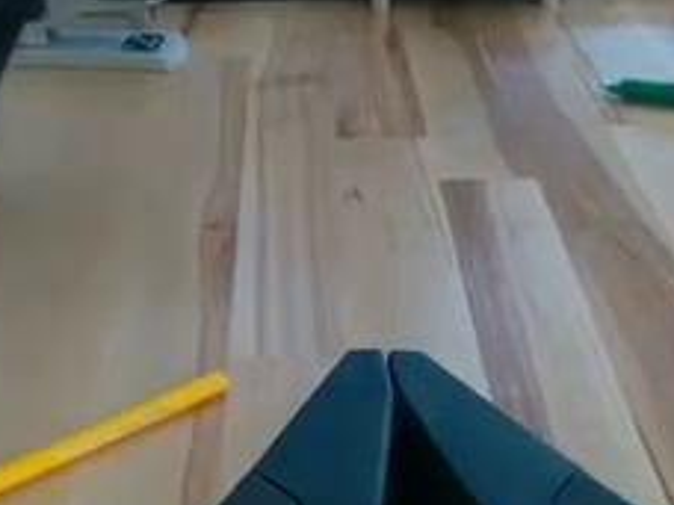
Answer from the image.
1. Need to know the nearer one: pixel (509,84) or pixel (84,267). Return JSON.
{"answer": "pixel (84,267)"}
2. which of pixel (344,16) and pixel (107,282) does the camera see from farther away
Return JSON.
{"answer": "pixel (344,16)"}
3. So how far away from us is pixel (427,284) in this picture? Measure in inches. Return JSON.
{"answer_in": 14.4}
